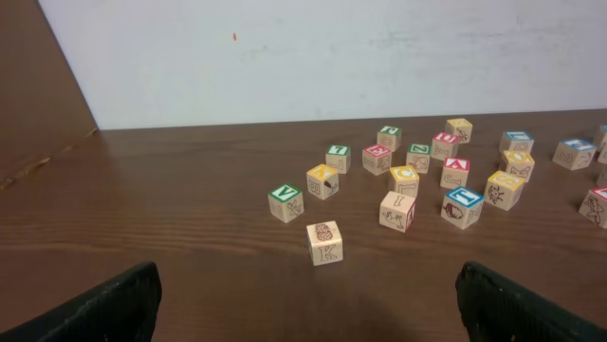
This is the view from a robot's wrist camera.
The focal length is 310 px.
Input: From the camera's view, which side of the pale yellow block near (x=403, y=183), left or right, is nearer to the gripper?
A) left B) right
Output: A)
Input: Mirror this picture across its horizontal midline: is the pale yellow block near (x=403, y=183) now right or left of centre?
A) right B) left
Output: A)
